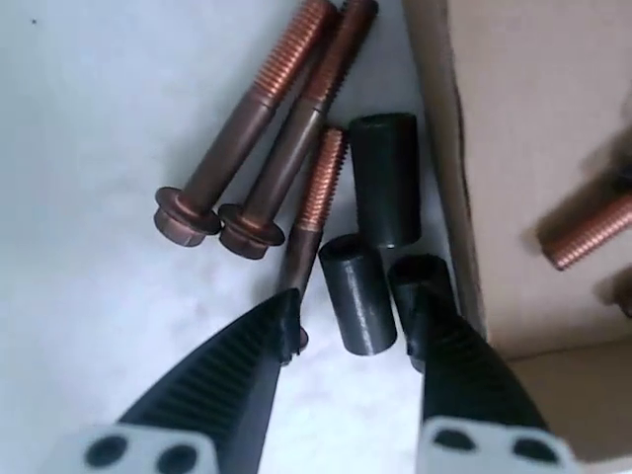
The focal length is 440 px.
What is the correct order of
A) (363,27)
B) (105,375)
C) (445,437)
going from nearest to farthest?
(445,437), (363,27), (105,375)

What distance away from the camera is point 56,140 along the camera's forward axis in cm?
13.4

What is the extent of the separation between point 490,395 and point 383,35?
0.10m

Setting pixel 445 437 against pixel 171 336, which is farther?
pixel 171 336

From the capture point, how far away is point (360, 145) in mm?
125

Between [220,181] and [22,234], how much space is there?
0.07 meters

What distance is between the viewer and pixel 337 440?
0.19 meters

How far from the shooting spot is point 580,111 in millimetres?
137

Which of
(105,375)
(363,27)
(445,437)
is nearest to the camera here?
(445,437)

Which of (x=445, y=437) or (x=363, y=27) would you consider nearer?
(x=445, y=437)

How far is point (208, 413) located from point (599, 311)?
14.3 cm

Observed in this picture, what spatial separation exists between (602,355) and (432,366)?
3.71 inches

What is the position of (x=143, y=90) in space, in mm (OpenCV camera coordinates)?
(-53, -43, 130)

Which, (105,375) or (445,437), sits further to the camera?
(105,375)

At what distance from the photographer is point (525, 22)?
12.8 centimetres

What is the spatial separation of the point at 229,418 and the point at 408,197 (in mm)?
75

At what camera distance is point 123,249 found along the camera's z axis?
0.15 m

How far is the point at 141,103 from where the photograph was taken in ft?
0.43

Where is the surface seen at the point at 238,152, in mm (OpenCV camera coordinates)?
(-25, -24, 127)

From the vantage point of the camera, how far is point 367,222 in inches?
5.17

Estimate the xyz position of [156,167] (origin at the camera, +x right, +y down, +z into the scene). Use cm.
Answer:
(-5.3, -2.2, 14.0)

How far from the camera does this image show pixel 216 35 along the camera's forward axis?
0.12 metres
